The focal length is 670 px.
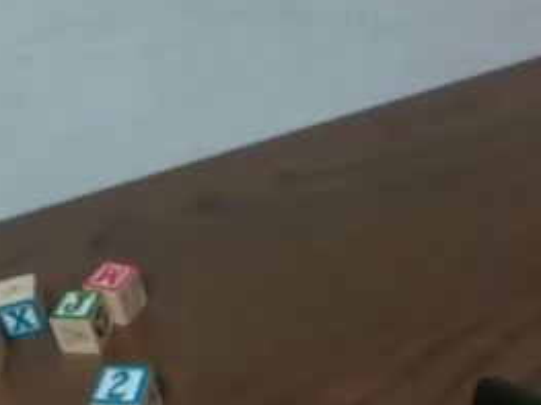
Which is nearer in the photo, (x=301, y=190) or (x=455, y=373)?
(x=455, y=373)

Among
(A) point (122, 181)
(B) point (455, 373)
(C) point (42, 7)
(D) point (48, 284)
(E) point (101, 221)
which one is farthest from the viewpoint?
(A) point (122, 181)

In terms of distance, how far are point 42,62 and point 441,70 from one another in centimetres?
37.8

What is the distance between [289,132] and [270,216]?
14.5 centimetres

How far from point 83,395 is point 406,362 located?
18.8 centimetres

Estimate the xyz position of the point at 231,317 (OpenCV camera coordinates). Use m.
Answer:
(-0.027, 0.075, 0.442)

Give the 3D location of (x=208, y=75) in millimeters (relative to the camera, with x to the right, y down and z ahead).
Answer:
(-58, -116, 612)

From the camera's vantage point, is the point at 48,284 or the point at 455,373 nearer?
the point at 455,373

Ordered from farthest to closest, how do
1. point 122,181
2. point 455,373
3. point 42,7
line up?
point 122,181 → point 42,7 → point 455,373

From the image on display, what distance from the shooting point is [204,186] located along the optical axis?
1.969ft

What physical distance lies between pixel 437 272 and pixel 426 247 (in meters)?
0.03

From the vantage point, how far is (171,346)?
425mm

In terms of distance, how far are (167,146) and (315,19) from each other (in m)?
0.17

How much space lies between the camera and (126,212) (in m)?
0.58

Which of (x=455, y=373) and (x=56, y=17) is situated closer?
(x=455, y=373)

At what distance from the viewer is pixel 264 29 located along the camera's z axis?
613 mm

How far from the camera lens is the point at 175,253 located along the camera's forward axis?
0.51 meters

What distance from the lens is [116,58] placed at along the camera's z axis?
576 millimetres

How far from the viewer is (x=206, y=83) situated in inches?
24.21

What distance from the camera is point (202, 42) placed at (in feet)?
1.96

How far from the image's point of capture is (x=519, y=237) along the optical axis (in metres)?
0.48

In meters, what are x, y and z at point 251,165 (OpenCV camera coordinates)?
(-0.019, -0.033, 0.618)

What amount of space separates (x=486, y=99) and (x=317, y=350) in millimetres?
343
